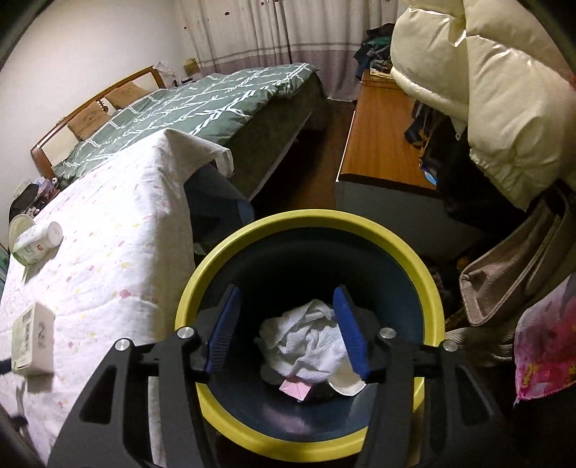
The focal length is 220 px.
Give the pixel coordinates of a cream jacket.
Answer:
[504, 107]

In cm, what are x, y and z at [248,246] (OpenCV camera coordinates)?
(-3.9, 1.2, 23.3)

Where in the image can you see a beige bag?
[504,281]

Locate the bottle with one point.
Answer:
(34, 245)

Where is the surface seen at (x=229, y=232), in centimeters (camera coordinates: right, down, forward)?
(-14.3, -0.9, 55.1)

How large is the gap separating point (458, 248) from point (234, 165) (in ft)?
2.72

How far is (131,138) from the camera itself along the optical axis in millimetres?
1023

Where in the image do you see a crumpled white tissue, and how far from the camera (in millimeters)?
(306,341), 254 millimeters

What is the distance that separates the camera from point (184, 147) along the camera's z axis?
1.101 feet

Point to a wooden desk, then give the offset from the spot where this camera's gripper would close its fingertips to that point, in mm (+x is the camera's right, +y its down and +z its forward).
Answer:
(381, 136), offset (284, -330, 439)

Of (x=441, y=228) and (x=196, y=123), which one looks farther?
(x=196, y=123)

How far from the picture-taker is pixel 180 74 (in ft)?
7.82

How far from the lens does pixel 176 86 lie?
7.843 ft

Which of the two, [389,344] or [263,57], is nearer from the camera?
[389,344]

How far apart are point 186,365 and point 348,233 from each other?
0.20 m

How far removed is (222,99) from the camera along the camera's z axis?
0.96 meters

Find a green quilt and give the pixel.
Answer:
(198, 104)

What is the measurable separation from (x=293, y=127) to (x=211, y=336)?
1415mm

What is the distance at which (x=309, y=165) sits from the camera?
153.7 cm

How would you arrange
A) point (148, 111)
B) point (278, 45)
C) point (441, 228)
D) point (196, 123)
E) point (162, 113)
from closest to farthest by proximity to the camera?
point (441, 228) → point (196, 123) → point (162, 113) → point (148, 111) → point (278, 45)

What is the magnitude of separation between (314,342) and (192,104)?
4.781 feet

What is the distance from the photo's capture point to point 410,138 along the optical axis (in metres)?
0.52

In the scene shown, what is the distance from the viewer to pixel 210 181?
0.41 m
